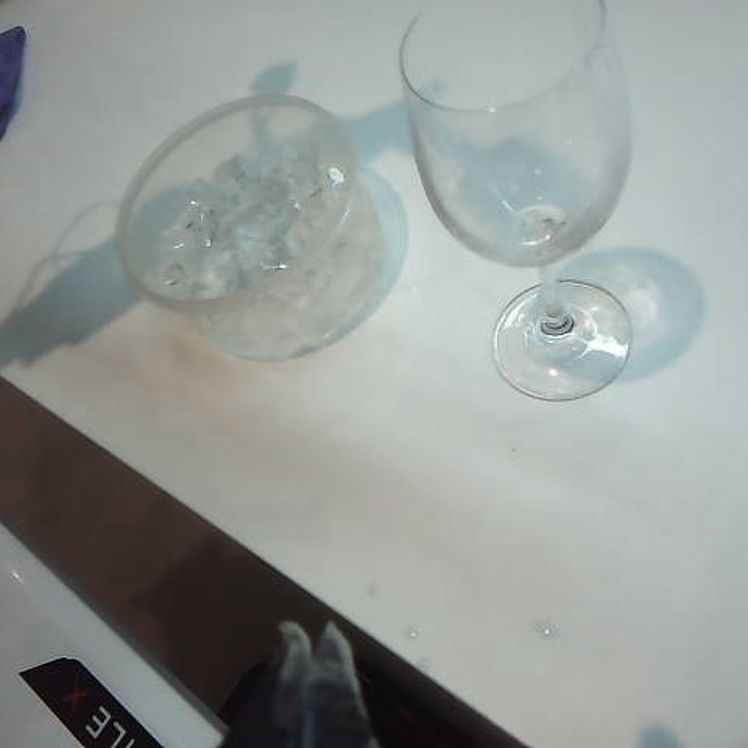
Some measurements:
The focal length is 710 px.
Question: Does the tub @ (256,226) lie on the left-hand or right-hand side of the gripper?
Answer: left

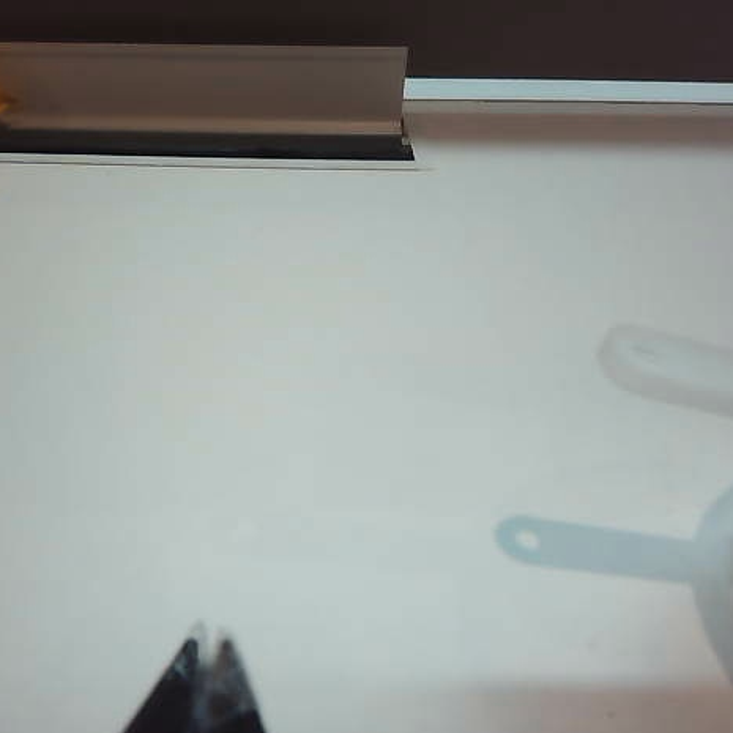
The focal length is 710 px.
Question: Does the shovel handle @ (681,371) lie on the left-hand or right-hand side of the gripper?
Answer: right

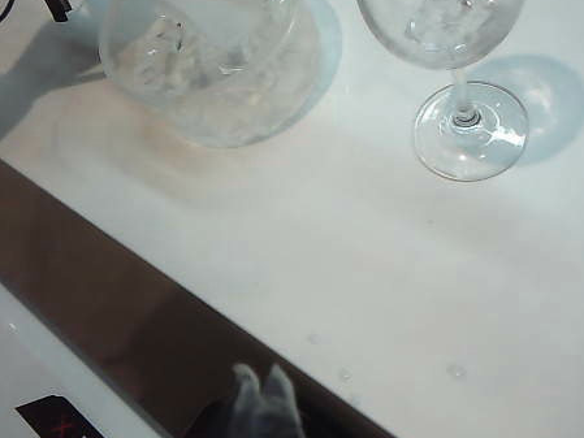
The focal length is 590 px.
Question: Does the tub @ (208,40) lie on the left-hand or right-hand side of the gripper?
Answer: left

